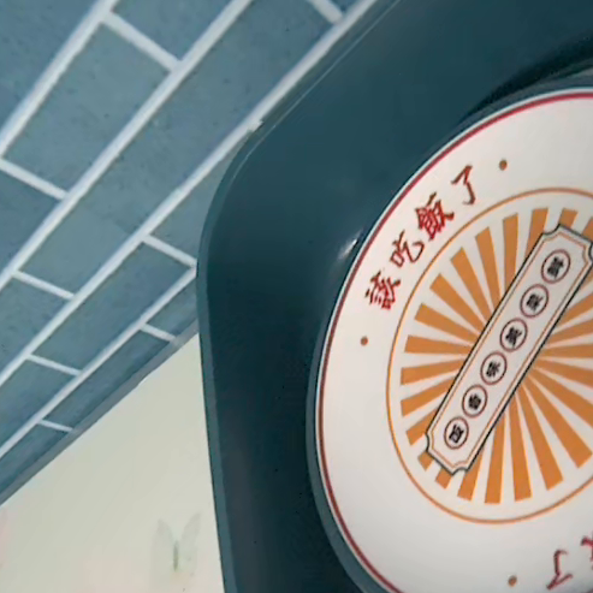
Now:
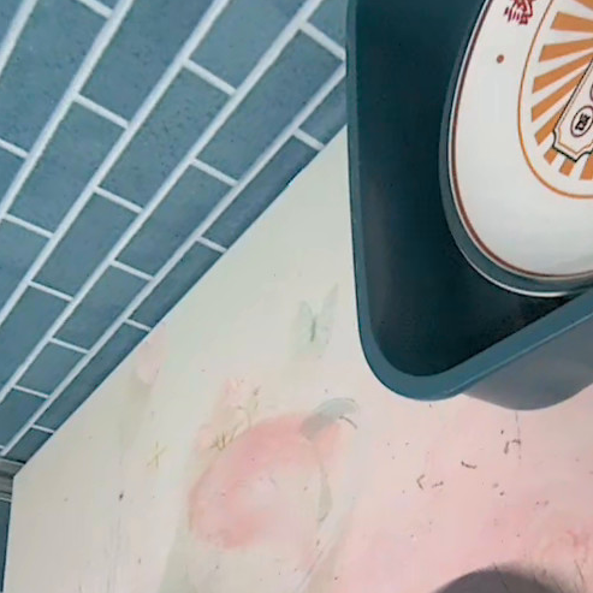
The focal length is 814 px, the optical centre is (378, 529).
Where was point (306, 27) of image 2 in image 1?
[149, 239]
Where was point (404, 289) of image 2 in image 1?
[274, 585]
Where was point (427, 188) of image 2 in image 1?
[294, 459]
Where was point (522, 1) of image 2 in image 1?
[384, 285]
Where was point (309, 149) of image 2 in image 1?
[159, 340]
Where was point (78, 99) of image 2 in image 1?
out of view
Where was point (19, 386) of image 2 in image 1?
out of view
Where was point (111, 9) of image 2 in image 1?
out of view
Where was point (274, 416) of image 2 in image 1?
out of view
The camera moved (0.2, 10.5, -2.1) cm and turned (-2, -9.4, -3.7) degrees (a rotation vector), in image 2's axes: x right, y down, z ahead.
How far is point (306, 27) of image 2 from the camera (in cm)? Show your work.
Match in image 1: (149, 239)
Lens distortion: small, but non-square pixels can throw off triangulation
Estimated depth ≈ 47.7 cm
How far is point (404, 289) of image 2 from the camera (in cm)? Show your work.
Match in image 1: (274, 585)
Lens distortion: small, but non-square pixels can throw off triangulation
Estimated depth ≈ 33.9 cm
